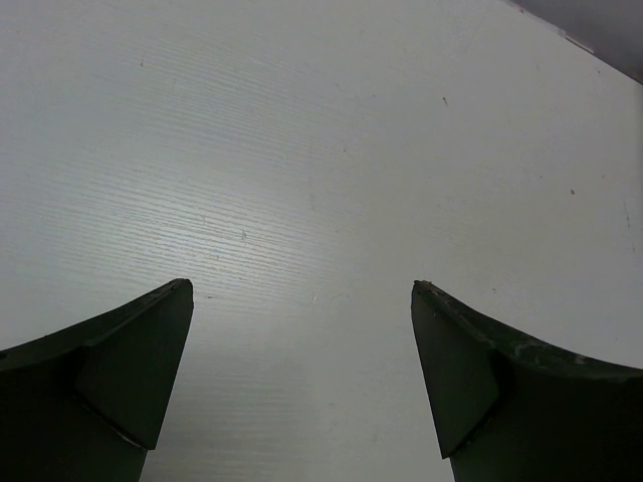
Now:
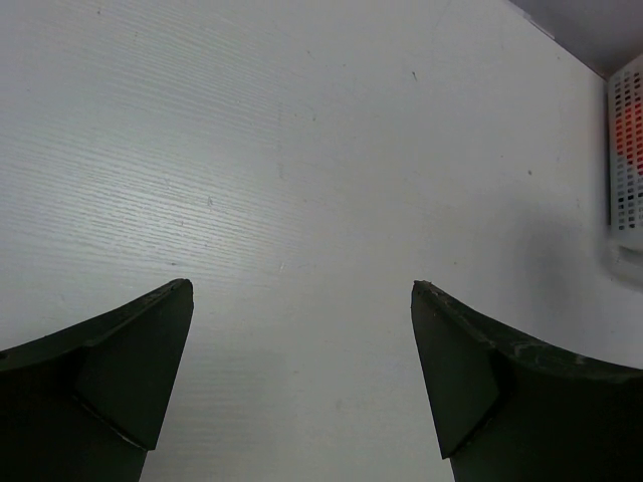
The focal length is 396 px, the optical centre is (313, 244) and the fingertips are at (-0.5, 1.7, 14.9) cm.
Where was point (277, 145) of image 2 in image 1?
[309, 177]
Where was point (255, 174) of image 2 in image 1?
[288, 207]
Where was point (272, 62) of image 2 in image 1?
[302, 98]
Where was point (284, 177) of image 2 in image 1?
[316, 208]
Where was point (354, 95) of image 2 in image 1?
[383, 124]
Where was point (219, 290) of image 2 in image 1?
[253, 322]
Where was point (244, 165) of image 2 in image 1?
[277, 198]
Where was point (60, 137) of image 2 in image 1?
[105, 180]
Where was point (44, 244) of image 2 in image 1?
[91, 281]
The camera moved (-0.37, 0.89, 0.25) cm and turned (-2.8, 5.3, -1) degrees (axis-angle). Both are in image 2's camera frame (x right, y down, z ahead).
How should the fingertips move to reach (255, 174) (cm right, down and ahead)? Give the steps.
In image 1: (288, 207)
Lens distortion: small, but the parallax is too slight for a reliable depth
Estimated depth ≈ 30.6 cm
Right of the camera = (x − centre x) × depth ÷ focal length = (255 − 313) × 30.6 ÷ 396 = -4.5 cm
Down from the camera = (y − centre y) × depth ÷ focal length = (174 − 244) × 30.6 ÷ 396 = -5.4 cm
Offset = (right, down, depth) − fingertips = (-4.5, -5.4, 30.6) − (-0.5, 1.7, 14.9) = (-4.0, -7.1, 15.7) cm
If I closed now, would that point be between the fingertips? no
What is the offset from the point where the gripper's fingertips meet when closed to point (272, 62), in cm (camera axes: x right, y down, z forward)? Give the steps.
In image 1: (302, 98)
Lens distortion: small
Without the rotation = (302, 98) rotated by (2.8, -5.3, 1) degrees = (267, 74)
Shift in y = 74 − 62 = 12 px
Pixels from centre = 74 − 244 = -170 px
Depth = (focal length × move down − pixels from centre × move ahead) ÷ shift = (396 × 0.89 − (-170) × 0.25) ÷ 12 = (352.44 − (-42.5)) ÷ 12 = 394.94 ÷ 12 = 32.9 cm
Right of the camera = (x − centre x) × depth ÷ focal length = (272 − 313) × 32.9 ÷ 396 = -3.4 cm
Down from the camera = (y − centre y) × depth ÷ focal length = (62 − 244) × 32.9 ÷ 396 = -15.1 cm
Offset = (right, down, depth) − fingertips = (-3.4, -15.1, 32.9) − (-0.5, 1.7, 14.9) = (-2.9, -16.8, 18.0) cm
If I closed now, would that point be between the fingertips? no
